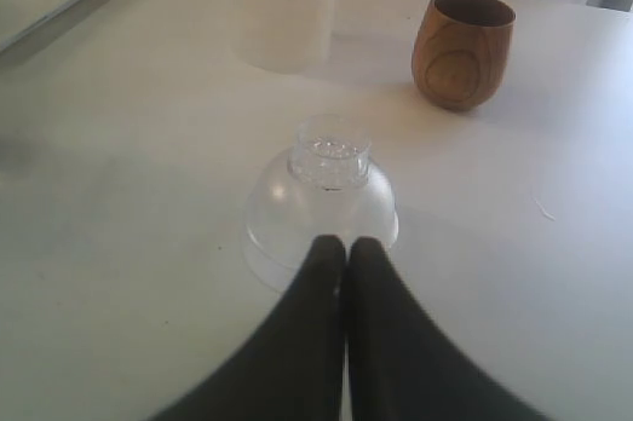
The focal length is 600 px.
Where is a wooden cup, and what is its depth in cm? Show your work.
Position in the image: (465, 36)
Edges: (417, 40), (506, 62)
Span in the image = √((506 - 417)² + (62 - 40)²) = 92 px
Actual span ≈ 7.0 cm
Depth = focal length · actual span / span in the image = 600 · 7.0 / 92 = 45.7 cm
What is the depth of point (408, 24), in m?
0.623
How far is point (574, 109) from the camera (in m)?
0.512
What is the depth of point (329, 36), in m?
0.532
